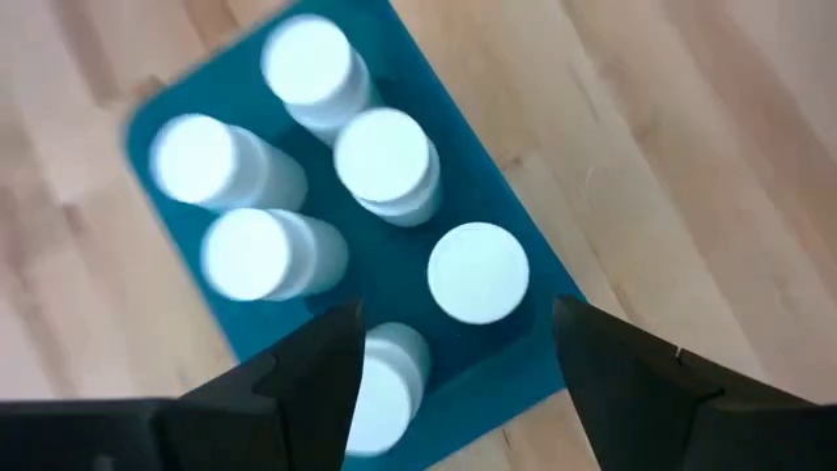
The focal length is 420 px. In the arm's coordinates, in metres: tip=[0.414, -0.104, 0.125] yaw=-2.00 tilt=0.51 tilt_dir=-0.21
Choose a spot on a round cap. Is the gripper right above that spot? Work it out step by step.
Round cap: pixel (478, 267)
Spot straight below the gripper: (464, 311)
Gap right in the image ~ 0.004 m
Gap up in the image ~ 0.015 m
Image right, in the arm's axes = (cos(yaw), sin(yaw)) = (cos(-2.00), sin(-2.00)) = (-0.416, -0.909)
Image up, in the arm's axes = (-sin(yaw), cos(yaw)) = (0.909, -0.416)
Move = gap right * image right + gap up * image up = 0.004 * (-0.416, -0.909) + 0.015 * (0.909, -0.416) = (0.012, -0.010) m
New position = tip + move = (0.414, -0.104) + (0.012, -0.010) = (0.426, -0.114) m
Distance to move = sqrt(0.012**2 + (-0.010)**2) = 0.016 m
Lined up (within 0.02 m)? 0.016 < 0.02, so yes
